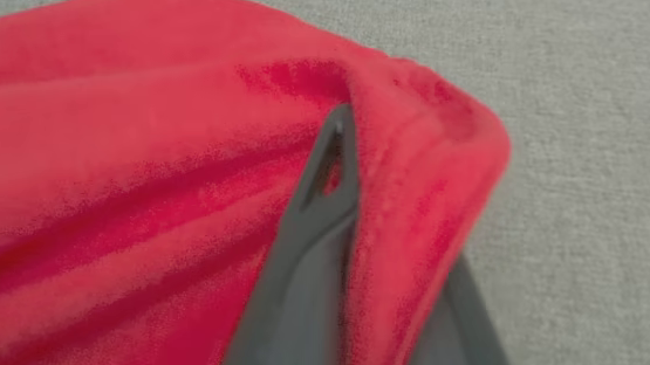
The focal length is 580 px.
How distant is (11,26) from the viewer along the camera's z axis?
0.181 m

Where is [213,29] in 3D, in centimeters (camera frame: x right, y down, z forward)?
(-3.6, -4.9, 18.1)

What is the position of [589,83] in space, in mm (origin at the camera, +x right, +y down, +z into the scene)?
(99, -36, 204)

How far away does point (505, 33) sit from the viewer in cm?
21.8

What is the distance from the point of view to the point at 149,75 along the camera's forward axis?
0.161m

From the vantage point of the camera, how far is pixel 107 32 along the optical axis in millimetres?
180

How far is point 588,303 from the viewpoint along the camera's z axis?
15.9cm

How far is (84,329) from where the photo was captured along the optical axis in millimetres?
130

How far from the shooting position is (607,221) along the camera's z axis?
172 millimetres

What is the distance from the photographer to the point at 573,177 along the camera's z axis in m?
0.180

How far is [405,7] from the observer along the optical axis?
22.7 centimetres

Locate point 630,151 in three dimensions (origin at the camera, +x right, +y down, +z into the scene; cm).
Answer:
(10.3, -1.0, 18.6)

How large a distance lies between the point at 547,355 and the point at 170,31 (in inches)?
5.67
